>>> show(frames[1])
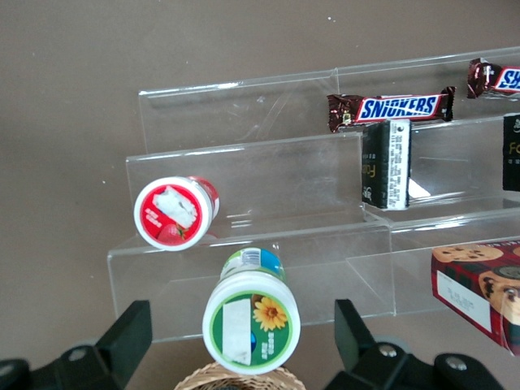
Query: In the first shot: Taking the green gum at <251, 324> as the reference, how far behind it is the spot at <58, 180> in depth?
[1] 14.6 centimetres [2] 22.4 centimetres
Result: 2
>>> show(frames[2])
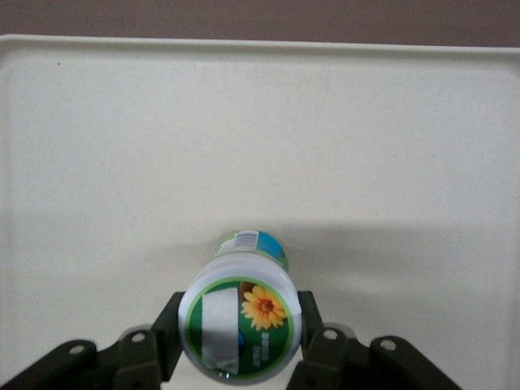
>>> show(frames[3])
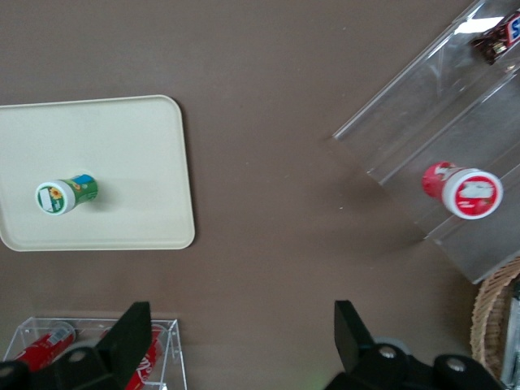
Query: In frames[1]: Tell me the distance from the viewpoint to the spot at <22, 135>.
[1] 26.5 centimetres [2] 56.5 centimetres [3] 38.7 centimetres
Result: 3
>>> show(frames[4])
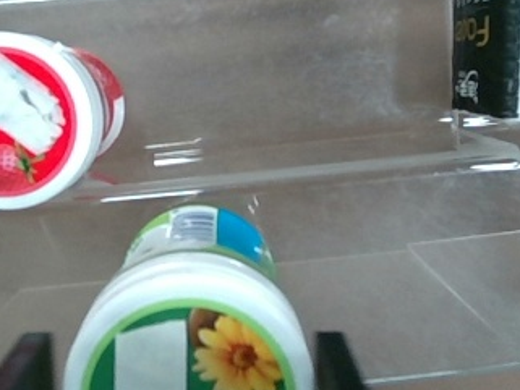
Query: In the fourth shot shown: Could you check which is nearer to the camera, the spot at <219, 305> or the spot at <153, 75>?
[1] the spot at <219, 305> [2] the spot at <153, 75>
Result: 1
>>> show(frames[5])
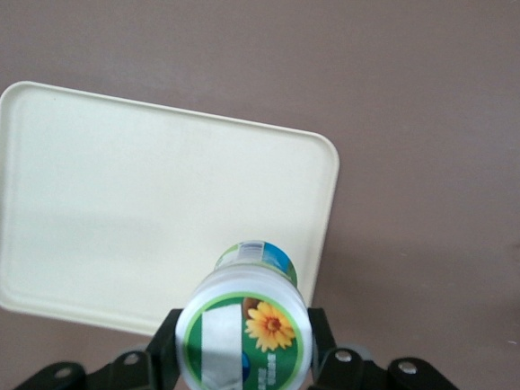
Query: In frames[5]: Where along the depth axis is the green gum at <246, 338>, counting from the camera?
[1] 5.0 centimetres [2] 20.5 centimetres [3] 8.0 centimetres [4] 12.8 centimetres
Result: 4
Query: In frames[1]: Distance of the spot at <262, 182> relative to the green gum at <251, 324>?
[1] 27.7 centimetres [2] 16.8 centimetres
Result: 2
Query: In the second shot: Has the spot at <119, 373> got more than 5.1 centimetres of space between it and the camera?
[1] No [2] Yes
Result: 2
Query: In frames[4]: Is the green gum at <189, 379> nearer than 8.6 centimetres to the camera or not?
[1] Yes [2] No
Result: 2
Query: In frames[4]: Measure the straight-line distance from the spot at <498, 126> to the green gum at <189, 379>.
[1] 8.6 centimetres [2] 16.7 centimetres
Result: 2
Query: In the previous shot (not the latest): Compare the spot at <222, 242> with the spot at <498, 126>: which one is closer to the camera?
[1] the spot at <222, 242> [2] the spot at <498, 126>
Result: 1
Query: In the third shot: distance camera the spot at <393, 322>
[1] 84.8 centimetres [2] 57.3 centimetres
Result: 2
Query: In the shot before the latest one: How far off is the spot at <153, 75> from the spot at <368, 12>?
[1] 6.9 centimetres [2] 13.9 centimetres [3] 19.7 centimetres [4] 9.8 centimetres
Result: 4
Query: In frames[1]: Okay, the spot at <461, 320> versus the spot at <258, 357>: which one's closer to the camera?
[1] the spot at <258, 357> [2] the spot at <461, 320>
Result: 1
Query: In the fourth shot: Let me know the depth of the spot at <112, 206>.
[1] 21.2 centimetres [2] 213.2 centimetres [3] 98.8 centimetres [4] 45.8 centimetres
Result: 1
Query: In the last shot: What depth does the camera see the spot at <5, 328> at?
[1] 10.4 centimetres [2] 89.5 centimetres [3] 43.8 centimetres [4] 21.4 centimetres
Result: 3
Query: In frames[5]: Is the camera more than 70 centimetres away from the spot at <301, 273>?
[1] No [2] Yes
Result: 1
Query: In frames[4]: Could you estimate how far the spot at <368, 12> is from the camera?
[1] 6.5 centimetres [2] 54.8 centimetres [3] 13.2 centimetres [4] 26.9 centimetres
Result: 4
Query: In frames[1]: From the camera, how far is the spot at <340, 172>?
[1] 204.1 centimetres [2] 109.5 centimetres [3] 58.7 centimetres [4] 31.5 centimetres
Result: 4
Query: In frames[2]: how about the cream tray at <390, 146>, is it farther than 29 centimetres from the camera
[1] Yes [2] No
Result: 2
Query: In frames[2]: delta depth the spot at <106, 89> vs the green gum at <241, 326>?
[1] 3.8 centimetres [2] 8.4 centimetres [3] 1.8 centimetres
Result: 2
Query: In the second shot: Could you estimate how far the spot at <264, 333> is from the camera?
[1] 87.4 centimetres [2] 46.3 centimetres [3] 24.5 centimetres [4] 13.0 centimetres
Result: 4
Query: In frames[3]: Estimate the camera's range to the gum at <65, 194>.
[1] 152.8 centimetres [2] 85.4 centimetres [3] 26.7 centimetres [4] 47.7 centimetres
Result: 4
